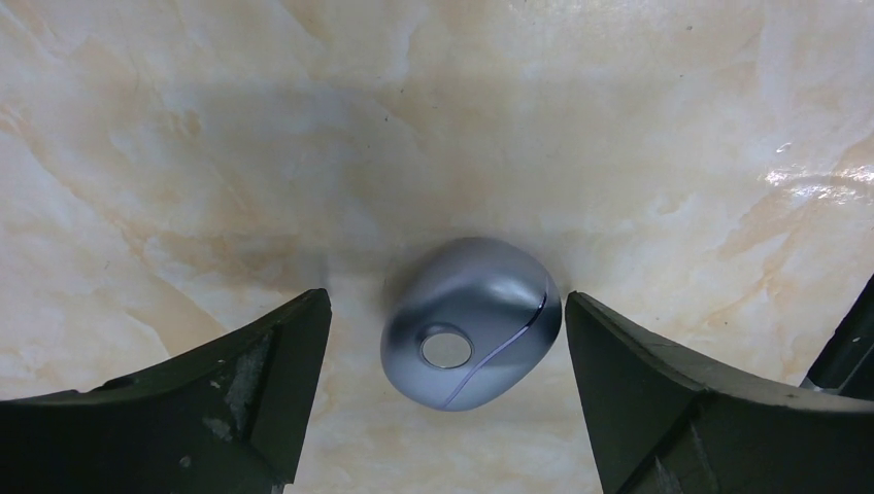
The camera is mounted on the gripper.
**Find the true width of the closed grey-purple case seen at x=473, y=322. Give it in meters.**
approximately 0.047 m

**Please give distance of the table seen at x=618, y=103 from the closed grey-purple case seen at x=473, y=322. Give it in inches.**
approximately 2.9 in

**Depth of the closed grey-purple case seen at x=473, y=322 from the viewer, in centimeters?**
approximately 13.0 cm

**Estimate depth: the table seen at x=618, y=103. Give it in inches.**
approximately 4.7 in

